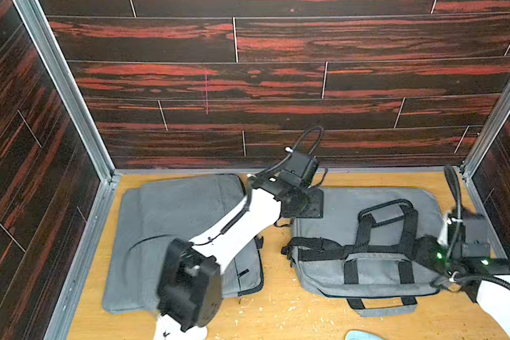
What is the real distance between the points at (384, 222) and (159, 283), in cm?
64.3
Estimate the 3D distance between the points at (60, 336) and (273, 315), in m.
0.517
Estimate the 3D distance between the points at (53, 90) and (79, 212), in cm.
34.1
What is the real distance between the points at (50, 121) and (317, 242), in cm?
74.9
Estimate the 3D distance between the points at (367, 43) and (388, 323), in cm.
67.5
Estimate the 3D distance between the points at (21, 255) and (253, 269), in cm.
53.1
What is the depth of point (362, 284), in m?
0.926
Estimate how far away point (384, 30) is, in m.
0.889
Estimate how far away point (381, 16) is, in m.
0.859
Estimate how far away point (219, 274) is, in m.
0.559
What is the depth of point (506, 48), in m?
0.939
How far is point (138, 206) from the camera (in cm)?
104.4
